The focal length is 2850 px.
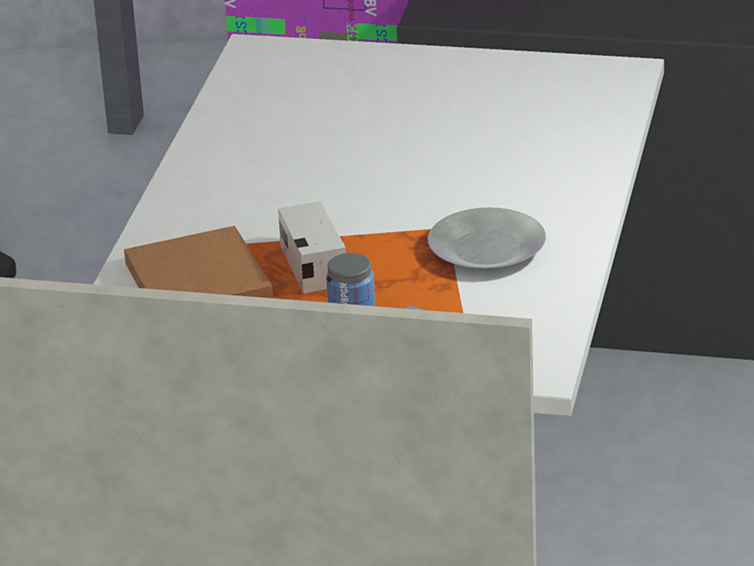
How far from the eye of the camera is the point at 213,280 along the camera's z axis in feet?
13.41

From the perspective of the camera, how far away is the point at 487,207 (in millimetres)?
4237

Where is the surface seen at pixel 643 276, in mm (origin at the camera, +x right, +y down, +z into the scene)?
(516, -12, 5506)

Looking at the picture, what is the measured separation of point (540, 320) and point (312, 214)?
15.26 inches

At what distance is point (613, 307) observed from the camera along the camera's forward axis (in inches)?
218.81

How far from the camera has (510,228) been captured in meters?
4.21

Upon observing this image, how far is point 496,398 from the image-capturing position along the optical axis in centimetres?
341.1

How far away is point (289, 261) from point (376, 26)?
1473 mm

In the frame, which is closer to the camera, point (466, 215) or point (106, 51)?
point (466, 215)

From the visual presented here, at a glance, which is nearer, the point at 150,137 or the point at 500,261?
the point at 500,261

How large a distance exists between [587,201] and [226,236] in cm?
55.0

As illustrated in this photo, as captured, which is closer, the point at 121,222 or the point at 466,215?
the point at 466,215

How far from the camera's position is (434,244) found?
4.16 metres

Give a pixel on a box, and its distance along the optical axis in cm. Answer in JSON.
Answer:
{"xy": [308, 243], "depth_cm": 408.4}

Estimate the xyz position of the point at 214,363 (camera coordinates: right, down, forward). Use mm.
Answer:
(-198, 98, 3472)

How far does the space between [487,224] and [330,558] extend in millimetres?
793

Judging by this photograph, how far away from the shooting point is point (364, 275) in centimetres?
395.6

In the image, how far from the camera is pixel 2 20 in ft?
22.29
